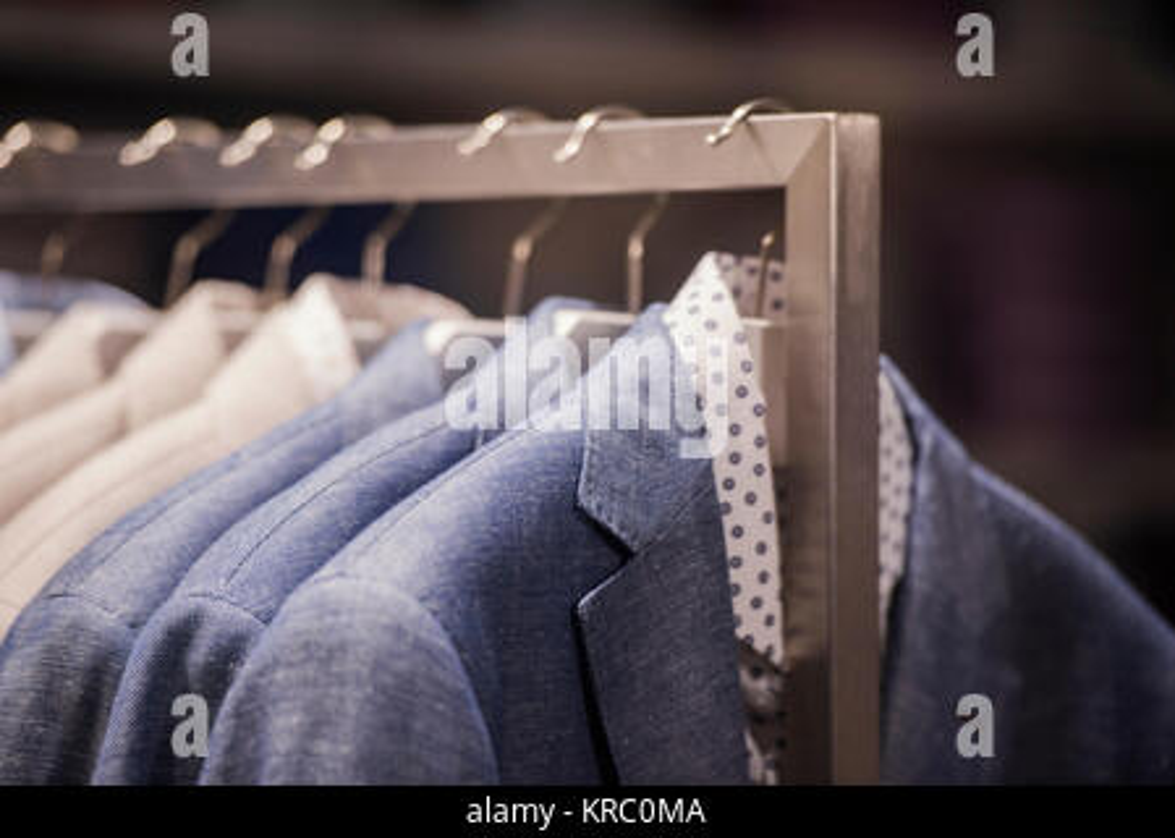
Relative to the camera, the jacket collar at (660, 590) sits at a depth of one hundred eleven centimetres.
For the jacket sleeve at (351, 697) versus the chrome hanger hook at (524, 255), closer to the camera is the jacket sleeve.
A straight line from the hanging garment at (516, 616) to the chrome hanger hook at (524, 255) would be thirty-eight centimetres long.
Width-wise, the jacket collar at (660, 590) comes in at eight centimetres.
